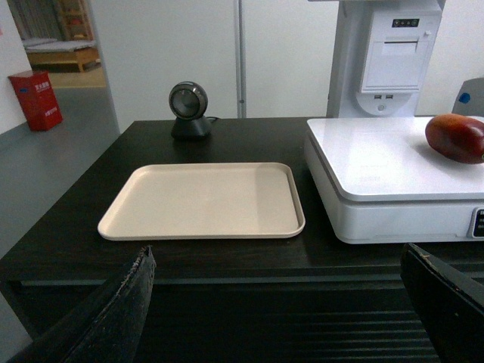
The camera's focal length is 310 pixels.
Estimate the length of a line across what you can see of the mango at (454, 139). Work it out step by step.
Real size ≈ 6.9 cm
Opposite edges: (454, 113), (454, 160)
Apparent size = 160 - 113 = 47 px
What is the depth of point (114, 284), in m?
0.079
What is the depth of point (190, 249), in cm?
41.6
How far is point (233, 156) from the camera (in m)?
0.667
